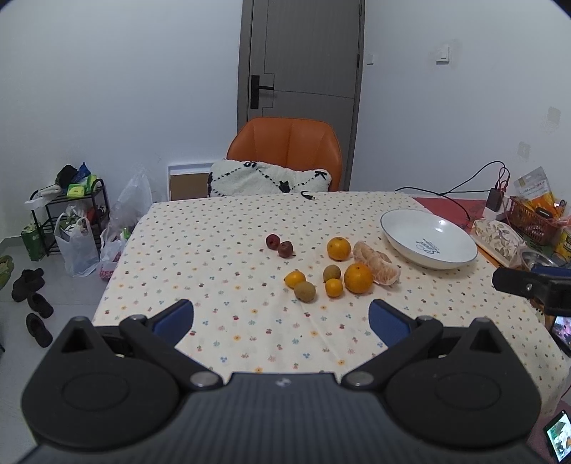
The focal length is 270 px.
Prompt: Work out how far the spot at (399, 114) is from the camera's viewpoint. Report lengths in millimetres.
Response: 1374 millimetres

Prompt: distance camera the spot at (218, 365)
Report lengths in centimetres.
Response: 25.5 centimetres

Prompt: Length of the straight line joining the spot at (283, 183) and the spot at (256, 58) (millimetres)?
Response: 1103 millimetres

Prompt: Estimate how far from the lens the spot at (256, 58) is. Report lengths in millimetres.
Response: 1479 millimetres

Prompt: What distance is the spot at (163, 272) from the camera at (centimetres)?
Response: 38.4 centimetres

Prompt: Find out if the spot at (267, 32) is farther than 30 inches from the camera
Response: Yes

